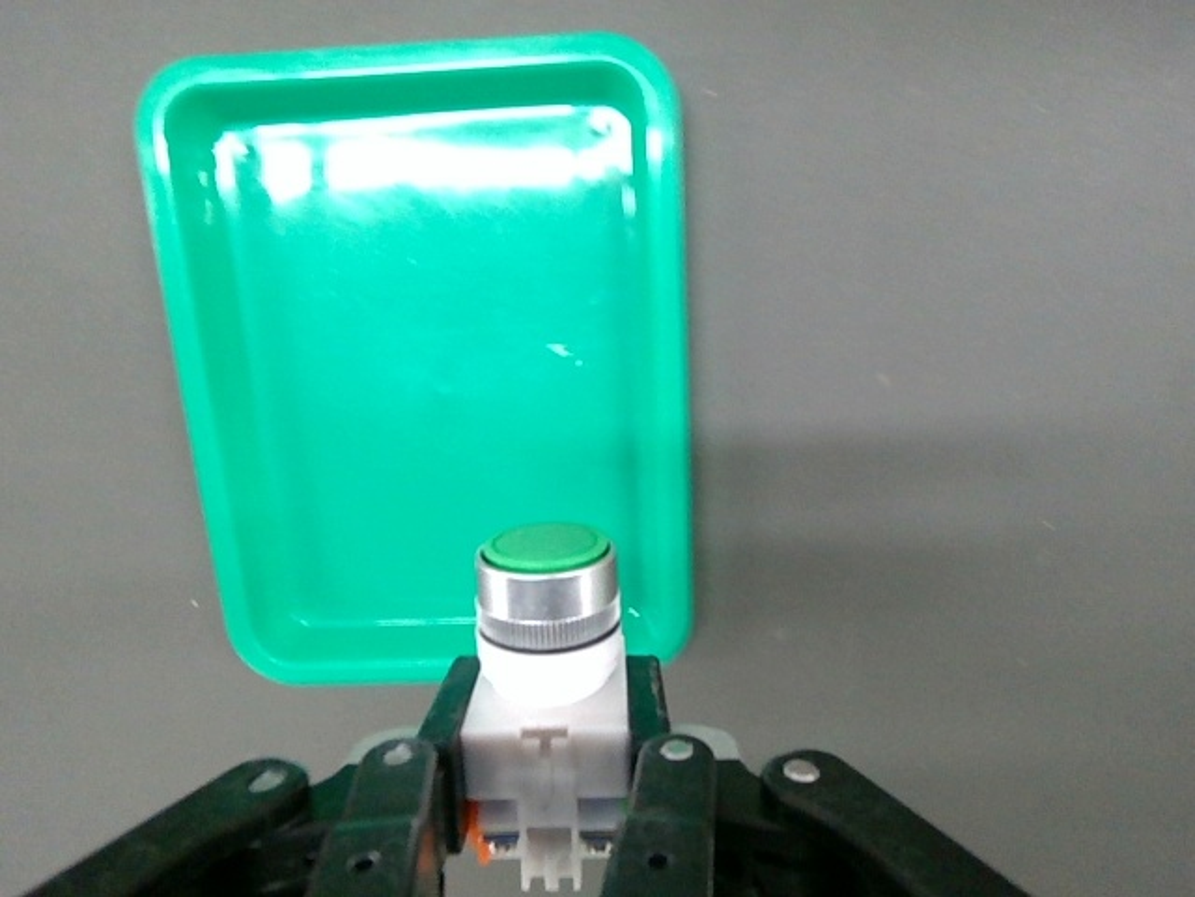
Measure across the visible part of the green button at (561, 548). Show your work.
Real size ≈ 2.6 cm
Opposite edges: (482, 548), (609, 548)
Size in pixels = 609 − 482 = 127 px
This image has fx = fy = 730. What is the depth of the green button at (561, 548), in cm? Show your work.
Depth = focal length × real size ÷ size in pixels = 730 × 2.6 ÷ 127 = 14.9 cm
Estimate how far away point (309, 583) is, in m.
0.43
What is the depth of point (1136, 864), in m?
0.46
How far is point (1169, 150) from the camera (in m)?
0.36
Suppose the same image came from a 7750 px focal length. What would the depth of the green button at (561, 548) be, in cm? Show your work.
Depth = focal length × real size ÷ size in pixels = 7750 × 2.6 ÷ 127 = 158.7 cm
